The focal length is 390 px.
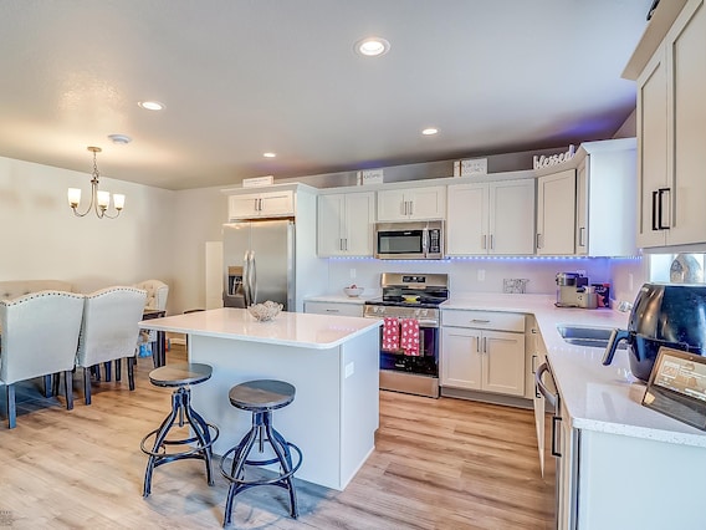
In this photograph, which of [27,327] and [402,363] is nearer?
[27,327]

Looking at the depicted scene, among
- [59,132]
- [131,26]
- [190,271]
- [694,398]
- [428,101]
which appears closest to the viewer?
[694,398]

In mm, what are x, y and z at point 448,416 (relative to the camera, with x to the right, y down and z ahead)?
(812, 1299, 3355)

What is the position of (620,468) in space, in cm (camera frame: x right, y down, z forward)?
(73, 56, 109)

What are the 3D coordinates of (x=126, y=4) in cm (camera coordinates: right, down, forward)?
(-97, -111, 160)

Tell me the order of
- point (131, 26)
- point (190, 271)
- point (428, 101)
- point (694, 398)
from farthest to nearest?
point (190, 271)
point (428, 101)
point (131, 26)
point (694, 398)

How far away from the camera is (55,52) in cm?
197

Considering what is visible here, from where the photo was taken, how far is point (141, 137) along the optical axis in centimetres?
336

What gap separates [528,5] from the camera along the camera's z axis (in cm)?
169

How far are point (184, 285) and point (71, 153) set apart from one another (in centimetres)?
262

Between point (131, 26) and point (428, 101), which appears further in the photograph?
point (428, 101)

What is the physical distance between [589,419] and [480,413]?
8.35ft

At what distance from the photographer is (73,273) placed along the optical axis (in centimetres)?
472

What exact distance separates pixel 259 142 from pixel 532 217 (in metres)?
2.67

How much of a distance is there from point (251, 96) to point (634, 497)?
107 inches

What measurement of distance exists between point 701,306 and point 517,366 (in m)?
2.40

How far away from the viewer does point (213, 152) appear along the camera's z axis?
388 cm

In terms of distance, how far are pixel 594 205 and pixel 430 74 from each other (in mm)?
1532

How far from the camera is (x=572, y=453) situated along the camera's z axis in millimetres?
1158

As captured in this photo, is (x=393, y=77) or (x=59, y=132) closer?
(x=393, y=77)

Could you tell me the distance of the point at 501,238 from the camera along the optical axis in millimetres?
3848

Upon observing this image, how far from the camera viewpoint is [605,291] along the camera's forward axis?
3.43 meters

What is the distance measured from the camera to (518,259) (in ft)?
13.2
